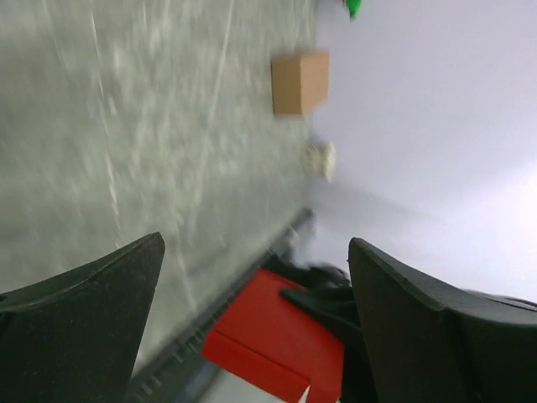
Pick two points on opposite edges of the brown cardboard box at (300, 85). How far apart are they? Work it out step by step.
Physical size ≈ 9.2 cm
Edges: (300, 54), (300, 114)
Size in pixels = 114 − 54 = 60 px
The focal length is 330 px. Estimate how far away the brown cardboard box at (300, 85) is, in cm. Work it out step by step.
Distance from the camera = focal length × physical size / size in pixels = 330 × 9.2 / 60 = 50.6 cm
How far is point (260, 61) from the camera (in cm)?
49.1
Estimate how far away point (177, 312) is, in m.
0.387
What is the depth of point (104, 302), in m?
0.097
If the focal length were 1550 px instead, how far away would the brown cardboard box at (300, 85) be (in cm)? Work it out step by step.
Distance from the camera = focal length × physical size / size in pixels = 1550 × 9.2 / 60 = 237.7 cm
